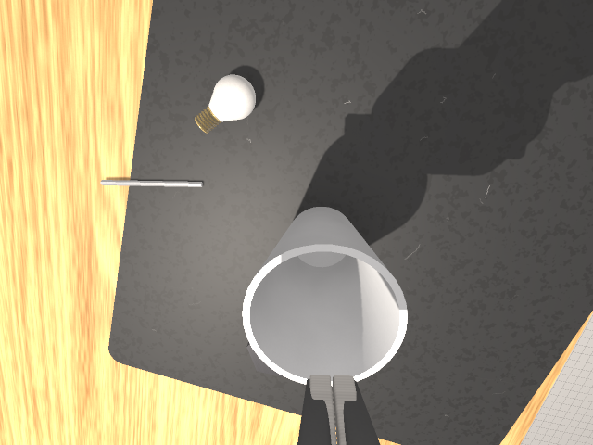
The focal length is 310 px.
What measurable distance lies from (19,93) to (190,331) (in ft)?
0.67

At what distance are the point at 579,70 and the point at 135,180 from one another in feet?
0.93

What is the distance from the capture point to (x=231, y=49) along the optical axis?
0.610 feet

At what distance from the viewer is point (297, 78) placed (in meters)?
0.19

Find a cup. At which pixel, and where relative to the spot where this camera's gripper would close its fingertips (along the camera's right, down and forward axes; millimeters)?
[324,302], offset (5, -6, 79)

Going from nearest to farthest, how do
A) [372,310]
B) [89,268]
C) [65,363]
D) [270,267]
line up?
[270,267], [372,310], [89,268], [65,363]

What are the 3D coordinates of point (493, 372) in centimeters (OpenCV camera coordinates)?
(15.4, 11.7, 24.1)

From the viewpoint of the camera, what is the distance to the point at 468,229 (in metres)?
0.21

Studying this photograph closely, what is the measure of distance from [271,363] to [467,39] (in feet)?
0.66

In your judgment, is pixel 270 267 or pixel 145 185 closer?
pixel 270 267

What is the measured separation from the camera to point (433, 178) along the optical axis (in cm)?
20.0

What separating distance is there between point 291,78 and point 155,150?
0.334ft

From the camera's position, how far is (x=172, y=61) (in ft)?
0.62

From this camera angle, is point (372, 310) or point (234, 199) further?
point (234, 199)

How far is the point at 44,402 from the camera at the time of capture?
0.28 meters

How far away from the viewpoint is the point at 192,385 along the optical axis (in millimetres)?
267

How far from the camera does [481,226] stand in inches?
8.17

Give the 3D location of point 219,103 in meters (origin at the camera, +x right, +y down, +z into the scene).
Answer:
(-0.044, -0.067, 0.174)

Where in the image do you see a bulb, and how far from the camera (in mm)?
(228, 102), 172 mm
